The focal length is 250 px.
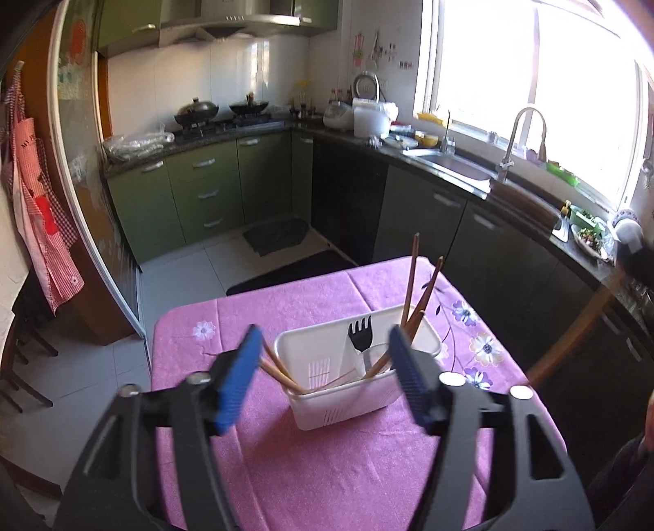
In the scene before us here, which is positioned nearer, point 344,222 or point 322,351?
point 322,351

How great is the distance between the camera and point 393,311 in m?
0.24

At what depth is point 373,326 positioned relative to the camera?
0.24 metres

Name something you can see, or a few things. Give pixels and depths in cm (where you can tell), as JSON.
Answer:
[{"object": "apron", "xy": [36, 203]}, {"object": "pink tablecloth", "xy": [328, 469], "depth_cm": 23.4}, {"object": "white plastic utensil basket", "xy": [348, 387], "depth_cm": 18.0}, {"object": "sink", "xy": [458, 163], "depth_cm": 109.6}, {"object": "black fork", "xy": [359, 333], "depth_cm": 24.2}]

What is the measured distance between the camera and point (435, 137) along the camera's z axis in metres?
1.18

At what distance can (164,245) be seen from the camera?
1.49 metres

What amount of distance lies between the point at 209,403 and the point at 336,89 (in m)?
2.14

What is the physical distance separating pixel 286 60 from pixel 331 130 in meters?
1.07

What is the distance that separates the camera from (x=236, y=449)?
0.24 m

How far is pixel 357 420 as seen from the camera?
0.29m

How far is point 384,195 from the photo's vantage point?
1.12 meters

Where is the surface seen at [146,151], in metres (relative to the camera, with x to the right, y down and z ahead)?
(-1.078, -0.709, 1.125)

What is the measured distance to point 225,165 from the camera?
1446 millimetres

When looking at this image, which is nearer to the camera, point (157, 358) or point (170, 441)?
point (170, 441)

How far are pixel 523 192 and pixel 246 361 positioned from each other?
991mm

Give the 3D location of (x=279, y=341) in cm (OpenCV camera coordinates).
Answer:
(-3.8, 6.2, 20.5)

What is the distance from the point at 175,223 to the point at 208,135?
622mm

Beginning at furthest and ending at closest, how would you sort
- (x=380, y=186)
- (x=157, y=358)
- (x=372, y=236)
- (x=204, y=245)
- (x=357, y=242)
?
(x=204, y=245) > (x=357, y=242) > (x=372, y=236) > (x=380, y=186) > (x=157, y=358)
